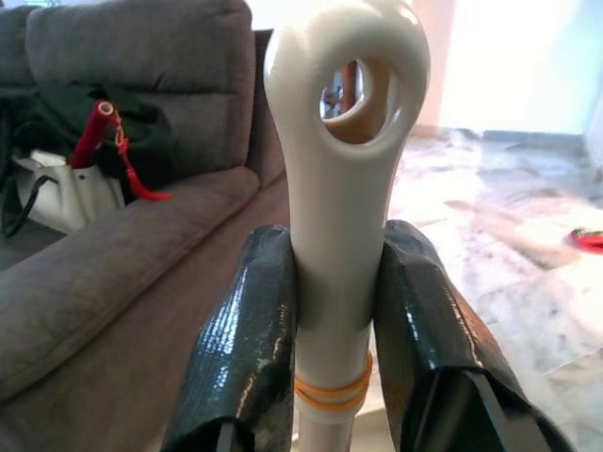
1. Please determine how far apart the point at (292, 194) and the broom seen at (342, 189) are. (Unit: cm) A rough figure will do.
1 centimetre.
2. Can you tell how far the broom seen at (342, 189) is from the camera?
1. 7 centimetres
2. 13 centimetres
1
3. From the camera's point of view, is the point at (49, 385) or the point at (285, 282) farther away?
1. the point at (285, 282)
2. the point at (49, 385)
2
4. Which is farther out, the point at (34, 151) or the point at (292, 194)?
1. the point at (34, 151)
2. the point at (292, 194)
1
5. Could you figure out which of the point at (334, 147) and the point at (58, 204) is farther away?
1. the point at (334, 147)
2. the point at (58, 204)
2
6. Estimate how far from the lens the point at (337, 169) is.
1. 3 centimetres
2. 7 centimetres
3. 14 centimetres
2
